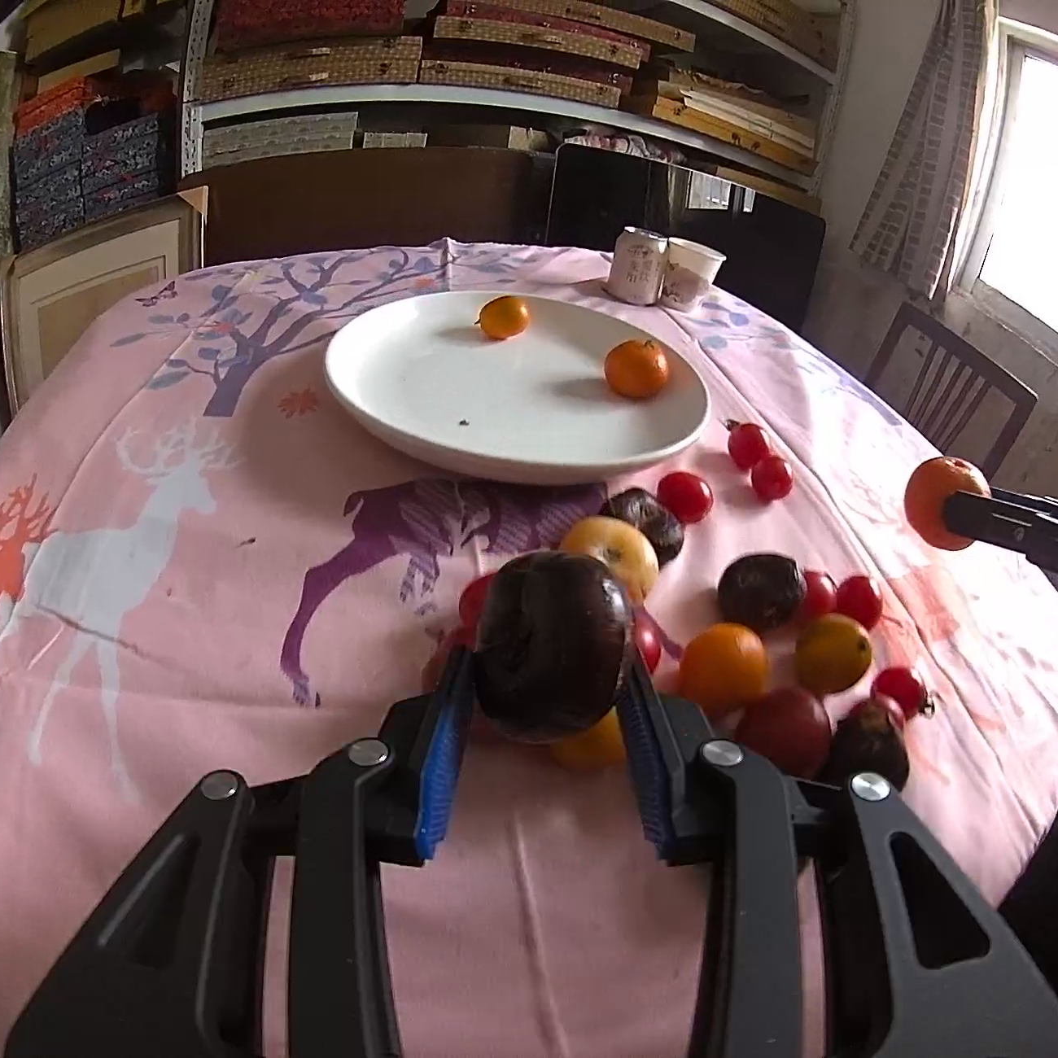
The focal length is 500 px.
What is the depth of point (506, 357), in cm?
37.1
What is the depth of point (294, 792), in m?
0.068
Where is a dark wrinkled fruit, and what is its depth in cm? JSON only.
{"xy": [552, 652], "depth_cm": 10.1}
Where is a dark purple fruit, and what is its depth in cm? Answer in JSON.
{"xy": [760, 589], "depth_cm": 21.4}
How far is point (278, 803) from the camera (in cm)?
6.5
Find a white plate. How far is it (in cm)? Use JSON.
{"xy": [525, 409], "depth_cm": 32.0}
